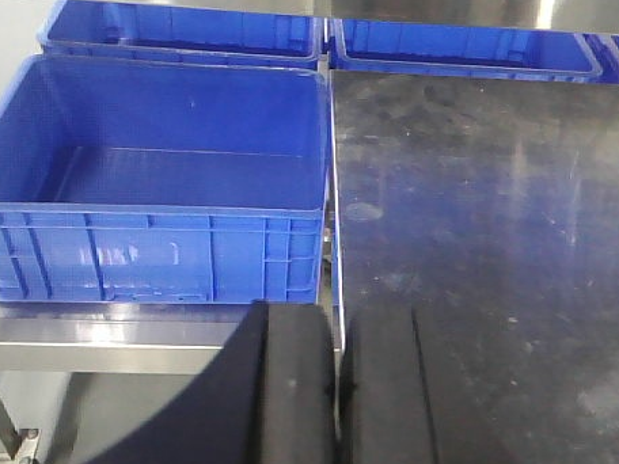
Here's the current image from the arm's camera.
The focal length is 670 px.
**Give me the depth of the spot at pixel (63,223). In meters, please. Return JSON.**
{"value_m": 0.790}

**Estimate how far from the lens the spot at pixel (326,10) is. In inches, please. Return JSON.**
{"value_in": 20.1}

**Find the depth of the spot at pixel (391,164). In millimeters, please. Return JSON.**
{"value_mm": 467}

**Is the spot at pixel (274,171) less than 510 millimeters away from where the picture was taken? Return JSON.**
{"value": false}

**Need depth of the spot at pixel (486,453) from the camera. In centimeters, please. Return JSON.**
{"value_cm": 8.1}

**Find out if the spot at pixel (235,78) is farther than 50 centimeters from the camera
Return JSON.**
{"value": true}

